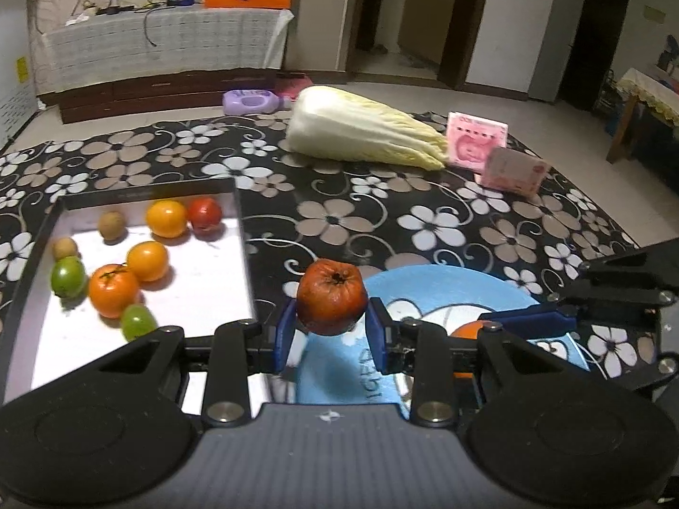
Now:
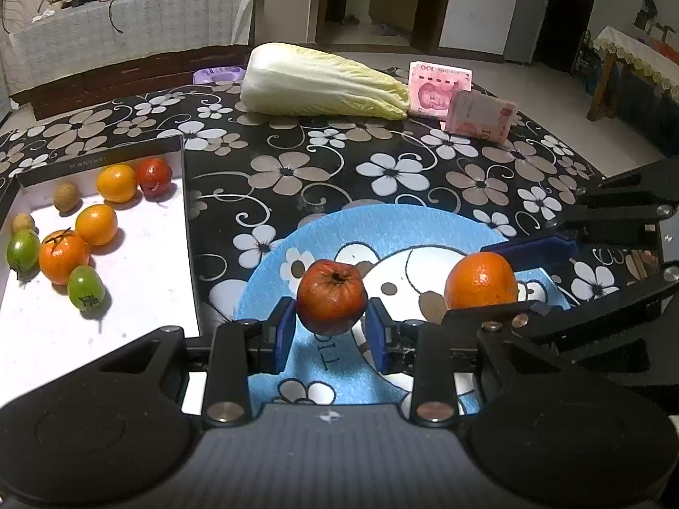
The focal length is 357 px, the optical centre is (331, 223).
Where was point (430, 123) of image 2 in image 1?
[465, 175]
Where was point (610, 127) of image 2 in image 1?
[628, 170]
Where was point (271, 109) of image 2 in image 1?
[315, 152]
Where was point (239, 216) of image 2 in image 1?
[289, 263]
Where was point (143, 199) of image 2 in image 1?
[192, 237]
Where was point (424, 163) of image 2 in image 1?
[460, 218]
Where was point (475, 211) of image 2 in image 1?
[506, 268]
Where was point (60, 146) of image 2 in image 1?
[100, 166]
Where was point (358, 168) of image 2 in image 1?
[400, 221]
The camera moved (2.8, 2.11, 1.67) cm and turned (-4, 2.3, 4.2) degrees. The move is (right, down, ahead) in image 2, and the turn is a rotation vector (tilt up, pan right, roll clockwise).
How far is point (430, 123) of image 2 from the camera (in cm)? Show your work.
Same point in image 1: (465, 175)
Lens distortion: too large to triangulate
Depth ≈ 44.1 cm
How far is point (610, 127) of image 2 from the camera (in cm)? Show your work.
Same point in image 1: (628, 170)
Lens distortion: too large to triangulate
Depth ≈ 214.3 cm
